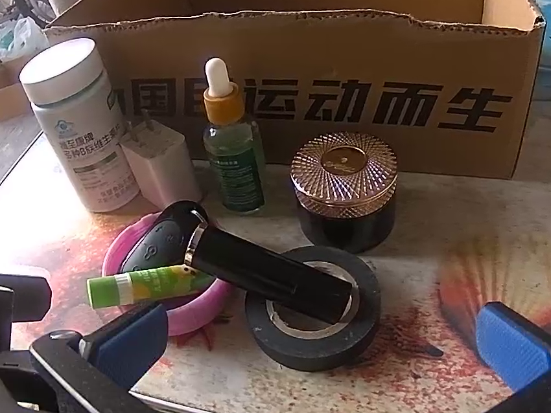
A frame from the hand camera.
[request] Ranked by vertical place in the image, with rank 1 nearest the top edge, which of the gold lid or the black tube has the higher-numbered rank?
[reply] The black tube.
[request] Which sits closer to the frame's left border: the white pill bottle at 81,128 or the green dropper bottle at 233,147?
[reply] The white pill bottle.
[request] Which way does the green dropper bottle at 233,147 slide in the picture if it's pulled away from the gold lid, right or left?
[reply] Left.
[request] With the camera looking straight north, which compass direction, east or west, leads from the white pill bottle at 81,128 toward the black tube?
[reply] East.
